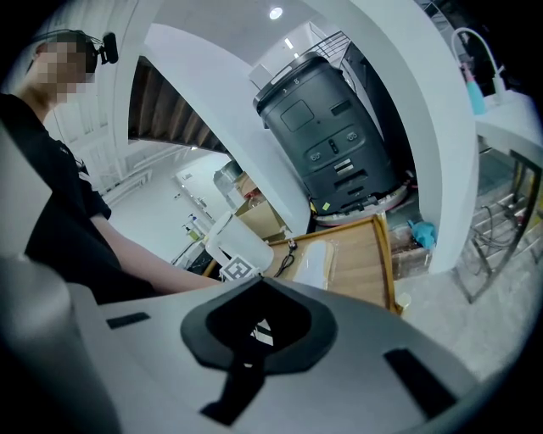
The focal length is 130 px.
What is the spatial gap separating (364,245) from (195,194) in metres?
3.115

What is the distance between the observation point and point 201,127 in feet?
6.095

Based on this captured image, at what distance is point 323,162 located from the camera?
2.311ft

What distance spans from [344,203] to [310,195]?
25.7 cm

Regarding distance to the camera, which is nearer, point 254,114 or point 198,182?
point 254,114

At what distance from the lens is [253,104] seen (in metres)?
0.647

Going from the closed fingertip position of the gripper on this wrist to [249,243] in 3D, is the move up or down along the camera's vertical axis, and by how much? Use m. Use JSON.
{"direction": "down", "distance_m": 0.055}

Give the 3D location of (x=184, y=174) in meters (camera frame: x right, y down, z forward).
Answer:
(-1.945, -0.963, 2.585)

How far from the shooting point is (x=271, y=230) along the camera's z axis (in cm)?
98.4

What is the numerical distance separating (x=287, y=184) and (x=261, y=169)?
27.3 cm

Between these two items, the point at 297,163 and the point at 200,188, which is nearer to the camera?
the point at 297,163

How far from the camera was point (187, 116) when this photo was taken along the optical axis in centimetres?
155.2

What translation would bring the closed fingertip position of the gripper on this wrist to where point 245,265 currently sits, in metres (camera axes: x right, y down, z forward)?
(-0.051, 0.072, 0.200)

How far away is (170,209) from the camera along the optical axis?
2.248 metres

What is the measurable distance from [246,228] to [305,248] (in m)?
0.235

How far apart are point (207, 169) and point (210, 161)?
0.924 feet

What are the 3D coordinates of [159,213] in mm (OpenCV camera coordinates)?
(-2148, -51, 2070)

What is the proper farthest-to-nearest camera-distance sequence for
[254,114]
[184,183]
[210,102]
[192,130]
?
[184,183] > [192,130] > [254,114] > [210,102]

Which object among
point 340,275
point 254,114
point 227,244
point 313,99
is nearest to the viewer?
point 340,275

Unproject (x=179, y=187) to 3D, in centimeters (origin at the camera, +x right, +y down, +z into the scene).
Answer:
(-195.6, -61.5, 245.5)

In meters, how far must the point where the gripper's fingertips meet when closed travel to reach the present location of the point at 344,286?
0.269

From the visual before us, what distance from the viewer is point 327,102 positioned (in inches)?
20.19

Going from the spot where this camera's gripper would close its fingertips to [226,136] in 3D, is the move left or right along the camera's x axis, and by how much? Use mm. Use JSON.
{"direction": "left", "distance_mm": 254}

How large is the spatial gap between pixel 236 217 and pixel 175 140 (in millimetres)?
2281

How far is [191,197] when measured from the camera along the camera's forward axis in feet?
8.536

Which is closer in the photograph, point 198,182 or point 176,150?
point 176,150

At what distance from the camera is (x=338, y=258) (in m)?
0.330
